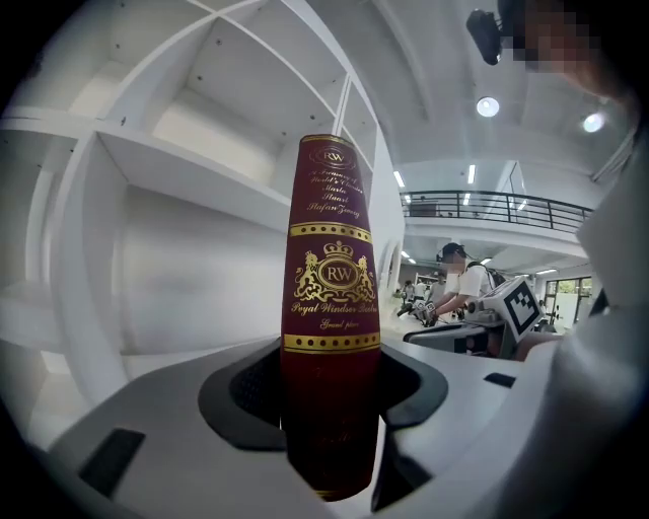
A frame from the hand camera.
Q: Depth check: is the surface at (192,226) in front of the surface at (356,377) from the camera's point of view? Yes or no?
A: No
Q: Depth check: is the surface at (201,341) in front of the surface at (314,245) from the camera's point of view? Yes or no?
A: No
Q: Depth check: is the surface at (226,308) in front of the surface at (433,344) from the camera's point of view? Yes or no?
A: No
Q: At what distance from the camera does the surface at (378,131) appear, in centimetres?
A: Roughly 60.3 centimeters.
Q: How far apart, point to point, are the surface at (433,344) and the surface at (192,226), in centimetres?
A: Around 57.6 centimeters.
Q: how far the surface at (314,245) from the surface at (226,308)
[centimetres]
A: It comes to 51.5 centimeters.
